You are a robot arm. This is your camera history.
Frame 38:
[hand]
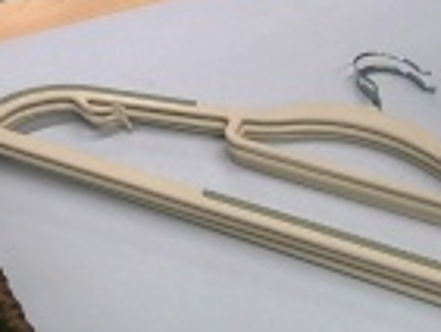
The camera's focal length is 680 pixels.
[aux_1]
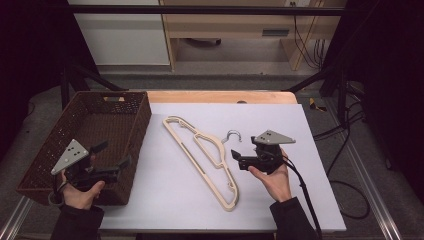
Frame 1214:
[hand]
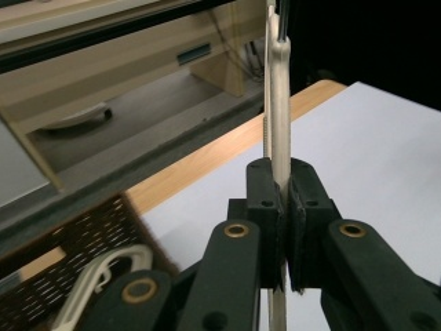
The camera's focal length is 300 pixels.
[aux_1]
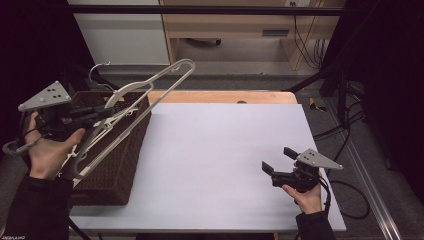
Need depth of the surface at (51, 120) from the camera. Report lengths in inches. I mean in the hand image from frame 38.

16

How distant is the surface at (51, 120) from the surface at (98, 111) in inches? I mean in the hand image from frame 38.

1

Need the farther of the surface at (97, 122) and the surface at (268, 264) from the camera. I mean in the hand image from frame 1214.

surface at (97, 122)

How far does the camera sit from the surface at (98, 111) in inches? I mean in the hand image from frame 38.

16

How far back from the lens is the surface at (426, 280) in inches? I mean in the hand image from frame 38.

14

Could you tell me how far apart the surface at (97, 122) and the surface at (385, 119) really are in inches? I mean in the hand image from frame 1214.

69

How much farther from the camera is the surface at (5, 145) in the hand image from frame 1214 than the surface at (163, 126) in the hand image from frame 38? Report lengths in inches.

34

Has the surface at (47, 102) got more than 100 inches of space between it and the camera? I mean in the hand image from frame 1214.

No.

